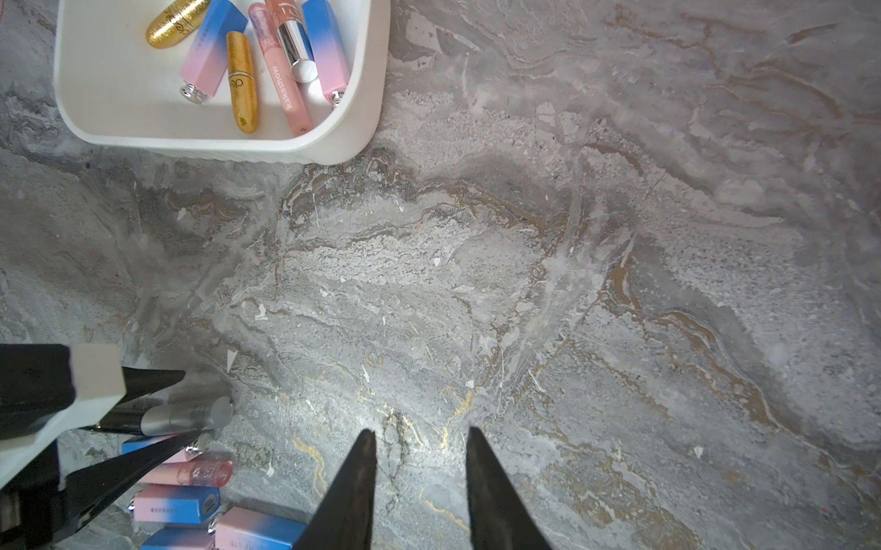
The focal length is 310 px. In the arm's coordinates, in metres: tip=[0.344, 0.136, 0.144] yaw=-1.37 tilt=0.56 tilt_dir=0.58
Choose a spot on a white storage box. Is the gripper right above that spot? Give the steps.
White storage box: pixel (124, 106)
Going straight down, the gripper lands at: (465, 355)
Error right in the picture ≈ -0.278 m
Error up in the picture ≈ 0.184 m
Picture right, in the arm's axes = (cos(yaw), sin(yaw)) = (cos(-1.37), sin(-1.37)) = (0.199, -0.980)
Picture up, in the arm's axes = (-sin(yaw), cos(yaw)) = (0.980, 0.199)
Move = error right × picture right + error up × picture up = -0.278 × (0.199, -0.980) + 0.184 × (0.980, 0.199) = (0.125, 0.309) m
Goal = tip + move = (0.344, 0.136) + (0.125, 0.309) = (0.469, 0.445) m
Distance to move = √(0.125² + 0.309²) = 0.333 m
Lined up (within 0.02 m)? 0.333 ≥ 0.02, so no
